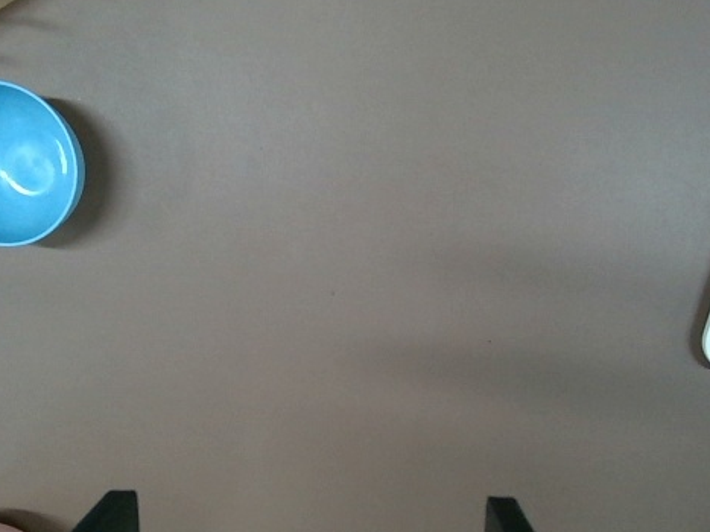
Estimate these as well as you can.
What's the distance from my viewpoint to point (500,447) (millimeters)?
577 mm

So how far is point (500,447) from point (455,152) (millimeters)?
290 mm

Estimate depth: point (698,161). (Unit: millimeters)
538 mm

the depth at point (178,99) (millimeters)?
534 mm

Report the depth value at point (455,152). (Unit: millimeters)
539 mm

